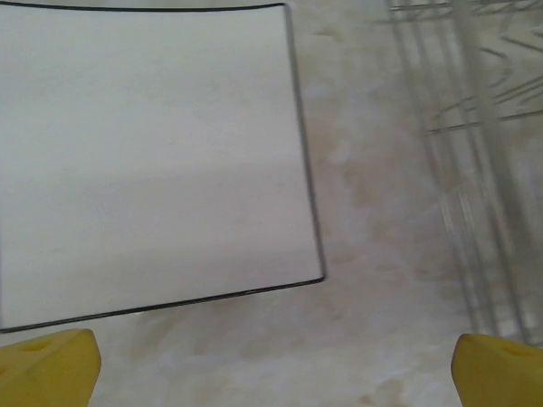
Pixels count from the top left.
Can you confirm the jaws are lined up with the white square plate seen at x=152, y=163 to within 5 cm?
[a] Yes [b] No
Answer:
b
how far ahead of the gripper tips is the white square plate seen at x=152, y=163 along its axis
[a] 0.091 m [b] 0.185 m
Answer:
b
